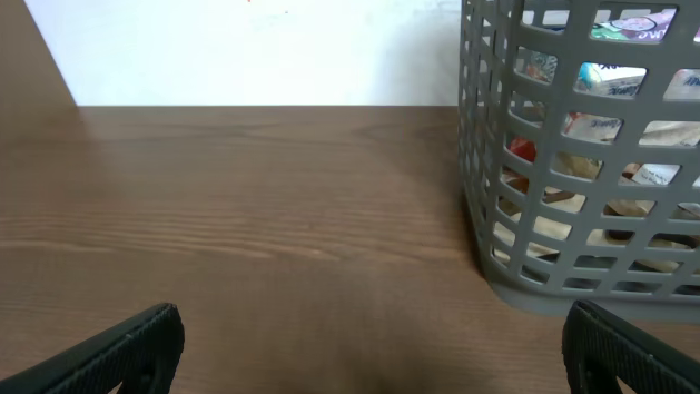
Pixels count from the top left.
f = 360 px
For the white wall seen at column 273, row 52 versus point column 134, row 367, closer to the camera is point column 134, row 367.
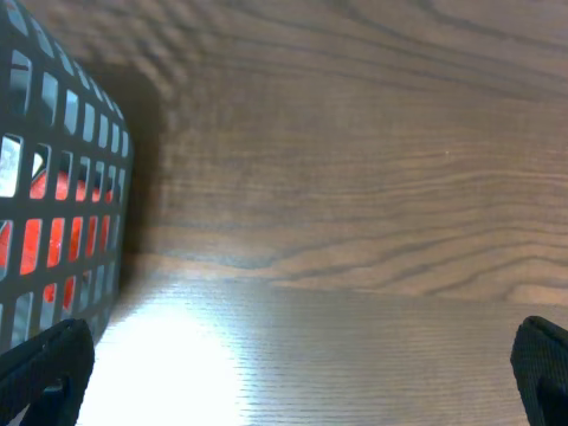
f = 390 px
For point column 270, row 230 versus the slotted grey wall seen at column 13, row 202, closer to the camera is the slotted grey wall seen at column 13, row 202.
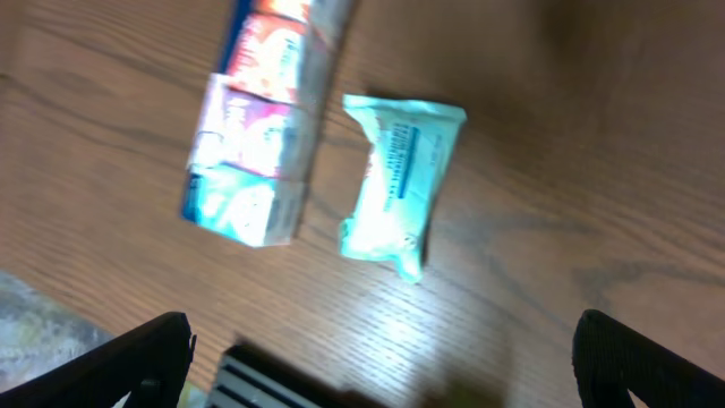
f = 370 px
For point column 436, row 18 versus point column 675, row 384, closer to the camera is point column 675, row 384.
